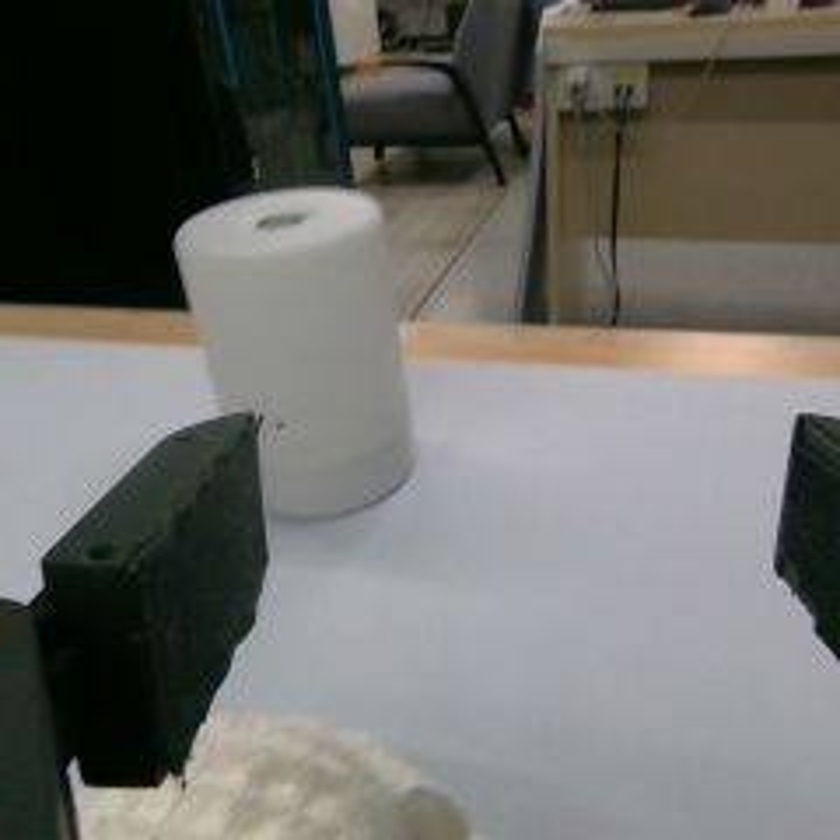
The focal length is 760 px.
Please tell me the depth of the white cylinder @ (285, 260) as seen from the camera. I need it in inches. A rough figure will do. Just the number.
11
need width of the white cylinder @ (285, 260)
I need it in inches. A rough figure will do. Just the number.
3
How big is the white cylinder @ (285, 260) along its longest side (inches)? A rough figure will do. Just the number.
5
